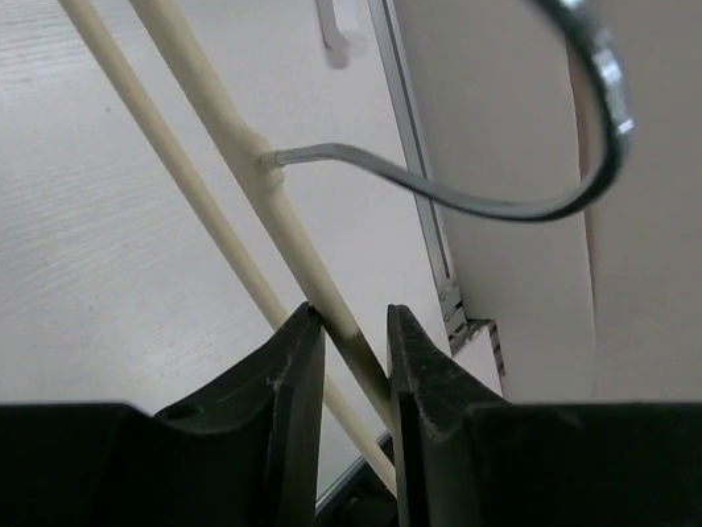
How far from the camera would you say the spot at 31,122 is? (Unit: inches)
12.2
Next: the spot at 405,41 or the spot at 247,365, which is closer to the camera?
spot at 247,365
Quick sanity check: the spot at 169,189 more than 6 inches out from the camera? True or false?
true
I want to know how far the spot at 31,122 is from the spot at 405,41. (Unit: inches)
15.8
